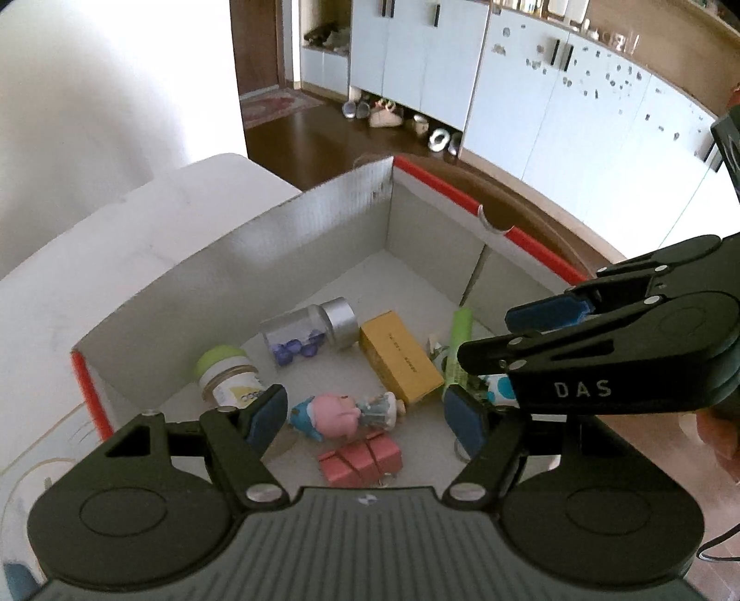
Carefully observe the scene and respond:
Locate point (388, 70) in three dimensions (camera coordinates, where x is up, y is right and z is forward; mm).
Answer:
(1506, 141, 1801)

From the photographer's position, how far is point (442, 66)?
1531 millimetres

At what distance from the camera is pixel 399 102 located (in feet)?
6.308

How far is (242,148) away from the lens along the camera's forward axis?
1149mm

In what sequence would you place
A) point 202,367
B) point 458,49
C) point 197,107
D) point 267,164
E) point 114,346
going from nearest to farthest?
point 114,346 → point 202,367 → point 197,107 → point 458,49 → point 267,164

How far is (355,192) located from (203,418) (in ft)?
0.710

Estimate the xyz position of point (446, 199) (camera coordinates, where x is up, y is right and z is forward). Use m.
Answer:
(0.086, 0.061, 0.253)

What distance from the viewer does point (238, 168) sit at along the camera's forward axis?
0.434m

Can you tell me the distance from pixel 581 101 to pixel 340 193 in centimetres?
156.7

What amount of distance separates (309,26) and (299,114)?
0.875 m

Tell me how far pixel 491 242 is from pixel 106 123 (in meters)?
1.113

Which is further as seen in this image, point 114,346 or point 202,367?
point 202,367

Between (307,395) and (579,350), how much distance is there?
0.202 meters

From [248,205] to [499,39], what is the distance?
5.378 ft

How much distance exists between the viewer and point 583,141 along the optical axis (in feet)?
4.057

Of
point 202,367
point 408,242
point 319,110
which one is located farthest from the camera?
point 319,110

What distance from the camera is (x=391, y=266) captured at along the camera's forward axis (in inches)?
13.31

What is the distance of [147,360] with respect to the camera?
20.1cm

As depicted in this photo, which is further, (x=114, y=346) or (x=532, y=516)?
(x=114, y=346)

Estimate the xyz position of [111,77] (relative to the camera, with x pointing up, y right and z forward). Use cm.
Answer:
(67.3, -73.4, 61.9)

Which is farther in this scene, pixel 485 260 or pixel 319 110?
pixel 319 110

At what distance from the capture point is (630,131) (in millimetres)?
1026

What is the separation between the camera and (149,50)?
64.2 cm
